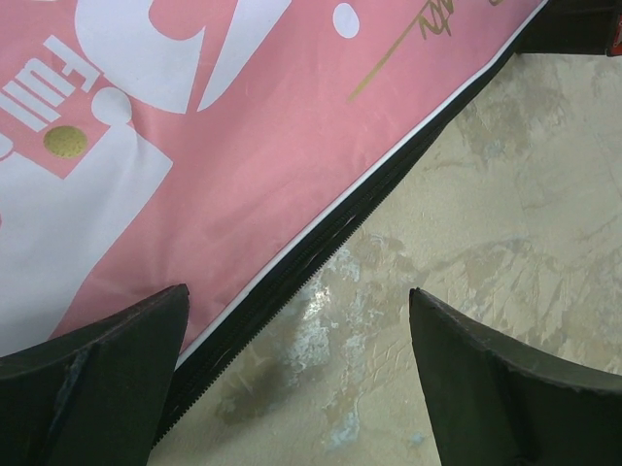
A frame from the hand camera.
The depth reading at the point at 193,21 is 15.8 cm.
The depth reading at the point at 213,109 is 16.4 cm.
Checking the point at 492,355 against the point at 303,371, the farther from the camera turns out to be the point at 303,371.
